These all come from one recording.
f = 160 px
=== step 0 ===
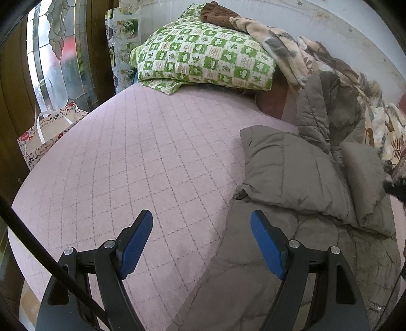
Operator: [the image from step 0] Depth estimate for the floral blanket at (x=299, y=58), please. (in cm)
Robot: 34.9
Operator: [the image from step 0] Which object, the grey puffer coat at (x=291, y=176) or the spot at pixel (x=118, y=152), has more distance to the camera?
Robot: spot at pixel (x=118, y=152)
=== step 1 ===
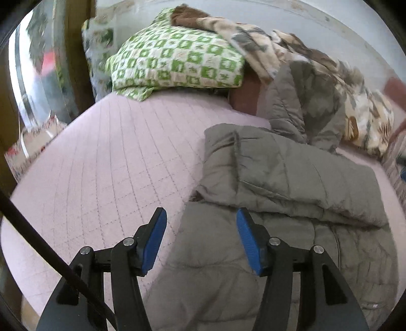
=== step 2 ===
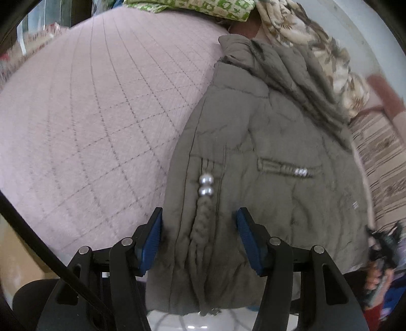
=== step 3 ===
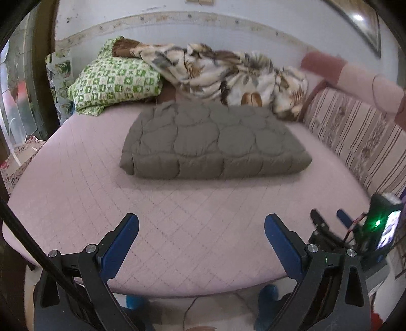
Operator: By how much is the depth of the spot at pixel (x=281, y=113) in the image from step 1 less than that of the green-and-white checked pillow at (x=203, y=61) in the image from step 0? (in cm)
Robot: 6.6
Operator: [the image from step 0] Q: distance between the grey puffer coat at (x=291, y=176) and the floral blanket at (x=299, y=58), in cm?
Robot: 45.3
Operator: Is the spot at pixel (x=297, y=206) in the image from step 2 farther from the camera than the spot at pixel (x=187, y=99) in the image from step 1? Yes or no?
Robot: no
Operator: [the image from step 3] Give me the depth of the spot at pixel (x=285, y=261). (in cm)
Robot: 7.2
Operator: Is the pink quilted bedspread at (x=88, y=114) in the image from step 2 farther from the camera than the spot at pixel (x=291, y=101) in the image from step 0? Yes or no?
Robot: no
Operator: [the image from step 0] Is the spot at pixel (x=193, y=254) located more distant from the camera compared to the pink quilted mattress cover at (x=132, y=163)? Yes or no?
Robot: no
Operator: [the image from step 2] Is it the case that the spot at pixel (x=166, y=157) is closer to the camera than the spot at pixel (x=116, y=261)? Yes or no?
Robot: no
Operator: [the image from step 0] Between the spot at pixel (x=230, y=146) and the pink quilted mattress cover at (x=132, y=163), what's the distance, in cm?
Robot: 20.2
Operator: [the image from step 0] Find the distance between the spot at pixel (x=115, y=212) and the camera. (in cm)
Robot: 20.4
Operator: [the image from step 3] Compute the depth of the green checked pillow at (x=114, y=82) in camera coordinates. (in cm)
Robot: 54.0
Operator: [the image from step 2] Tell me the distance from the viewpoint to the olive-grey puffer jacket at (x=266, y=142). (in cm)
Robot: 16.0
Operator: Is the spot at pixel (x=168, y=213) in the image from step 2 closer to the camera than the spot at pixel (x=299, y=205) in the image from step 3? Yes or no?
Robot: yes
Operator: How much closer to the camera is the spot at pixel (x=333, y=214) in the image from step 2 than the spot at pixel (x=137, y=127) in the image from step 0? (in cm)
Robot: 18.9
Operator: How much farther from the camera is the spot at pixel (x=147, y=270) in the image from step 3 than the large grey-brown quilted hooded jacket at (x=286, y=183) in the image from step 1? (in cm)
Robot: 3.1
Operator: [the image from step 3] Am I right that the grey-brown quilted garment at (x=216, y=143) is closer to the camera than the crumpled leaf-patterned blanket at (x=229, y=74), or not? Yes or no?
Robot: yes
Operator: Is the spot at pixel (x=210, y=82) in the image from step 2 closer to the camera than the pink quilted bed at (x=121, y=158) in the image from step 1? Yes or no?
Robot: yes
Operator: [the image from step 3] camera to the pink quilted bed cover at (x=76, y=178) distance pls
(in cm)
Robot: 32.5
